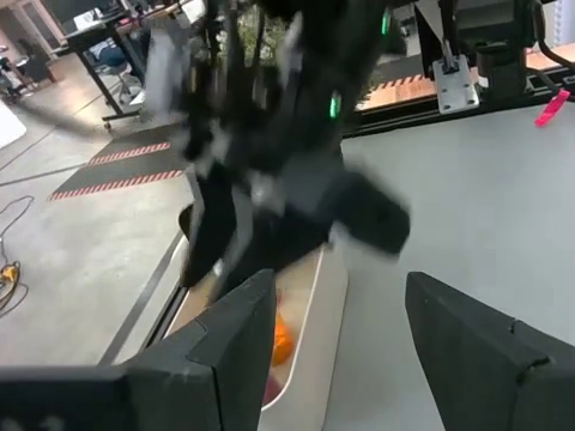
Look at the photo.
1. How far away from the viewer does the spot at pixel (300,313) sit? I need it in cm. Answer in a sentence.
The range from the camera to the spot at pixel (300,313) is 35.9 cm.
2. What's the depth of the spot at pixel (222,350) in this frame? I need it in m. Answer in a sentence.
The spot at pixel (222,350) is at a depth of 0.063 m.
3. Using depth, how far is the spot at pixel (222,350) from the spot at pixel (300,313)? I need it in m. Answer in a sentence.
The straight-line distance between the spot at pixel (222,350) and the spot at pixel (300,313) is 0.304 m.
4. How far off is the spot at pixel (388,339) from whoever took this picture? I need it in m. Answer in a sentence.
The spot at pixel (388,339) lies at roughly 0.307 m from the camera.
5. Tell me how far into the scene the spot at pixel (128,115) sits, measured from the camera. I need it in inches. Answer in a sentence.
Relative to the camera, the spot at pixel (128,115) sits at a depth of 155.6 in.
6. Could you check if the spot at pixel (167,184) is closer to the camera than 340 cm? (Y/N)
Y.
